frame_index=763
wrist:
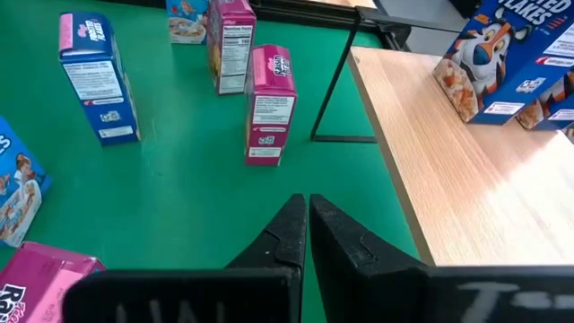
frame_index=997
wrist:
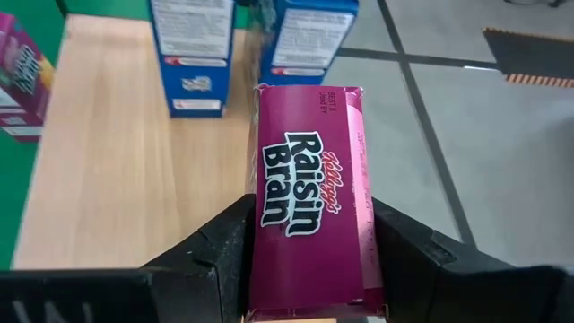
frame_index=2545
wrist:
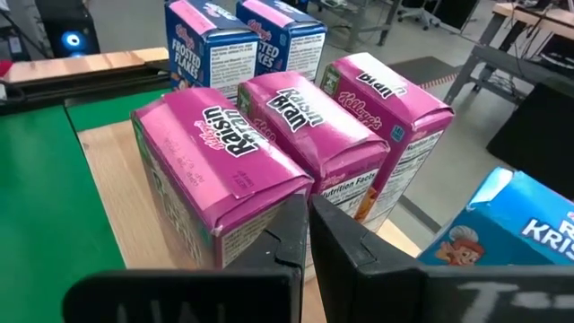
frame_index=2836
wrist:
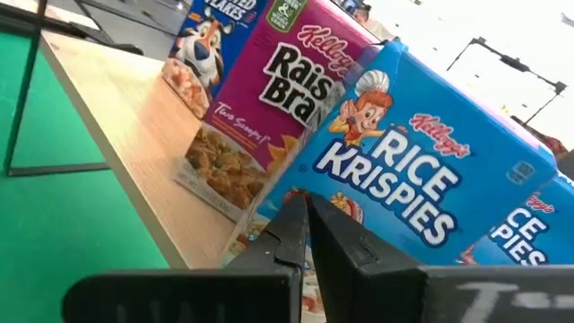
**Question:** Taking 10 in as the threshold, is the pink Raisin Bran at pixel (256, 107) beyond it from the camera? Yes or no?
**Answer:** No.

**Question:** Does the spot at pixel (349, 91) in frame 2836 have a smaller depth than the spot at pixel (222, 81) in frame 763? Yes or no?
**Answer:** Yes.

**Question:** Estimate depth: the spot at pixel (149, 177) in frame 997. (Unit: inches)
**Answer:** 8.4 in.

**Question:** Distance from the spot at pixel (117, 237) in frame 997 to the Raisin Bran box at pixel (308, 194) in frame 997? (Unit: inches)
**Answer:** 6.5 in.

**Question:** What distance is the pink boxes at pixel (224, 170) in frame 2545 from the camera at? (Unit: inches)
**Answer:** 4.1 in.

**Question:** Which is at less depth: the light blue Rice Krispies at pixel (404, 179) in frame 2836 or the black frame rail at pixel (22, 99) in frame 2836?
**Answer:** The light blue Rice Krispies.

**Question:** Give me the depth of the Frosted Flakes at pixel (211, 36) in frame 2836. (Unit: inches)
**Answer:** 9.3 in.

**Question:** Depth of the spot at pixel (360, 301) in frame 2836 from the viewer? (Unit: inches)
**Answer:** 2.2 in.

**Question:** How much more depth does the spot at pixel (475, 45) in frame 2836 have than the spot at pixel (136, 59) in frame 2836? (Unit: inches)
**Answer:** 87.0 in.

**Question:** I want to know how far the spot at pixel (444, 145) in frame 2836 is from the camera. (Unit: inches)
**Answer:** 4.0 in.

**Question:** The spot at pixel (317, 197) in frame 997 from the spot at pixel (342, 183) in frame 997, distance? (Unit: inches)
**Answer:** 0.4 in.

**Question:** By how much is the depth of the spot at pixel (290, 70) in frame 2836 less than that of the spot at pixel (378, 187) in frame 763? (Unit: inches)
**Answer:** 9.9 in.

